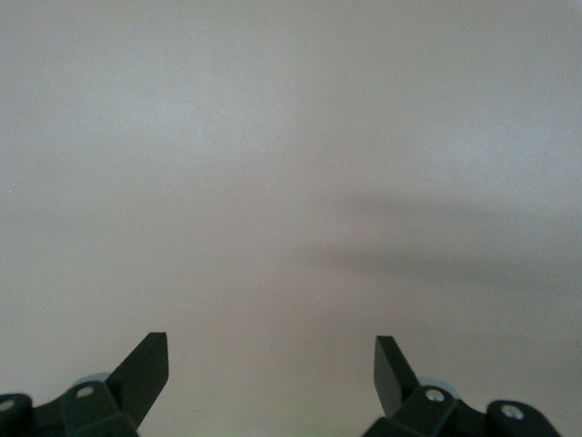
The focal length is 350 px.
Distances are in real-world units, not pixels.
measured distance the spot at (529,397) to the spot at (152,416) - 28 in
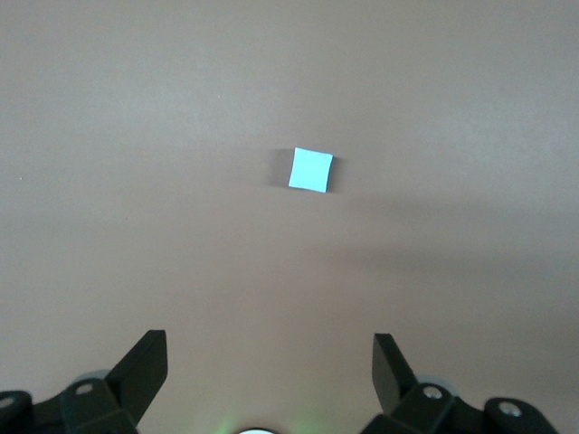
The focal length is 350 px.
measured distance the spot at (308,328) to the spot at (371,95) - 17 in
